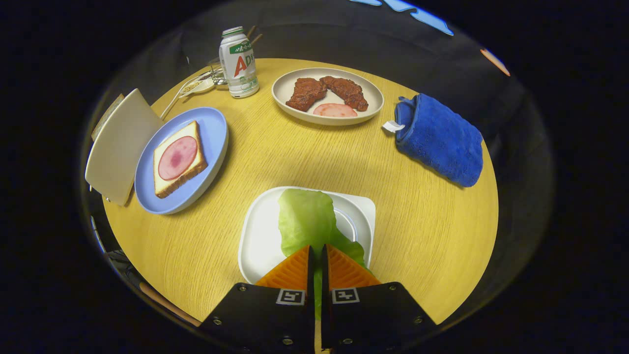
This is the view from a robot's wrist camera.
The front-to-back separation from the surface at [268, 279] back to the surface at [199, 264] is 8.3 centimetres.
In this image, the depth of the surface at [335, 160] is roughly 24.4 centimetres.
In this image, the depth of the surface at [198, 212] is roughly 19.5 centimetres.
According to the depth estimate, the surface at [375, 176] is 23.9 centimetres from the camera.
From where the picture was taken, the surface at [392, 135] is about 27.7 centimetres away.
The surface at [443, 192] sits 23.8 centimetres from the camera.
